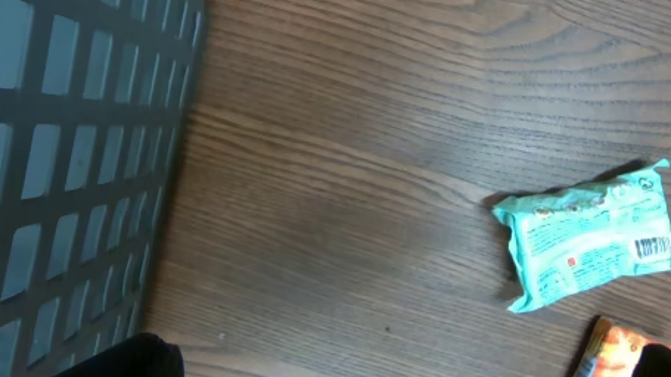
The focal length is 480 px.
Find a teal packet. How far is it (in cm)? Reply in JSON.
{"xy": [592, 230], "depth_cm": 31.0}
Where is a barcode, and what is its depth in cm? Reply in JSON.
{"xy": [651, 246], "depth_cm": 31.7}
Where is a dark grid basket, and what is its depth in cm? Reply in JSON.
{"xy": [71, 24], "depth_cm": 16.0}
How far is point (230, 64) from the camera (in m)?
0.32
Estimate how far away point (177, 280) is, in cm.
33.5
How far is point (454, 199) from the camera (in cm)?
33.3
